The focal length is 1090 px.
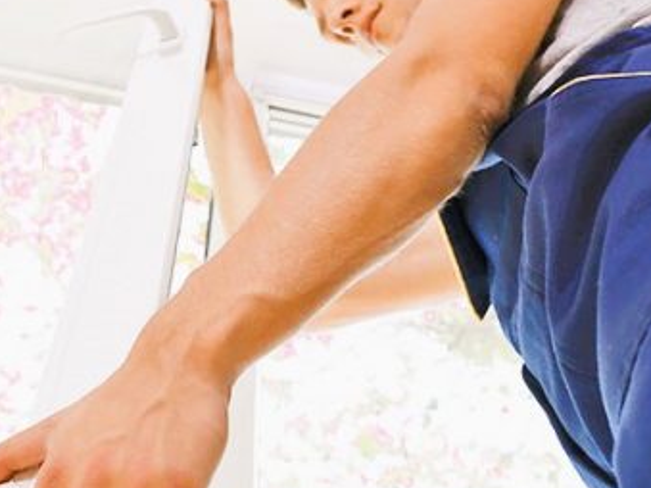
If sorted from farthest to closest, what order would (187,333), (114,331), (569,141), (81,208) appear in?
1. (81,208)
2. (114,331)
3. (569,141)
4. (187,333)

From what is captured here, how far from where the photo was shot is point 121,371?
59cm

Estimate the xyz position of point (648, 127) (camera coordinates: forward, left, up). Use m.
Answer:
(0.70, -0.19, 0.07)

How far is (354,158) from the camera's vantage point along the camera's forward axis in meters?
0.68

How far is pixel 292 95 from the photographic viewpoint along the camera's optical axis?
7.15ft

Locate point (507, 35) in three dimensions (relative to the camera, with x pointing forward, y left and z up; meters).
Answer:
(0.77, -0.12, 0.14)

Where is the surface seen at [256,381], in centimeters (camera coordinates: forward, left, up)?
(160, 10, -20)

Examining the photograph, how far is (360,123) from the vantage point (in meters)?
0.70

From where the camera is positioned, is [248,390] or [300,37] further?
[300,37]

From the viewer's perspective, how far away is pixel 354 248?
66 cm

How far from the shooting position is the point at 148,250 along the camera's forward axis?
3.12ft

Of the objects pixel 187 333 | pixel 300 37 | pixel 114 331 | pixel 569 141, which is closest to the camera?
pixel 187 333

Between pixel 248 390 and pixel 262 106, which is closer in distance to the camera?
pixel 248 390

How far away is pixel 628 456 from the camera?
620 millimetres

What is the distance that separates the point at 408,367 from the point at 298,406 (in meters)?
0.25

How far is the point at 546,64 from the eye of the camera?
0.80 metres

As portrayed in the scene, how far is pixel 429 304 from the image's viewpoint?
1393 mm

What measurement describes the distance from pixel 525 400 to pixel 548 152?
1.24 m

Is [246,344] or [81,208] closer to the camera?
[246,344]

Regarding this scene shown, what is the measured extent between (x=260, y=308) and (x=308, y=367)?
1149 millimetres

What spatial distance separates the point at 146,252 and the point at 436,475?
3.09ft

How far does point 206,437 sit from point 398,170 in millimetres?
217

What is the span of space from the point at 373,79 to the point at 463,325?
1296mm
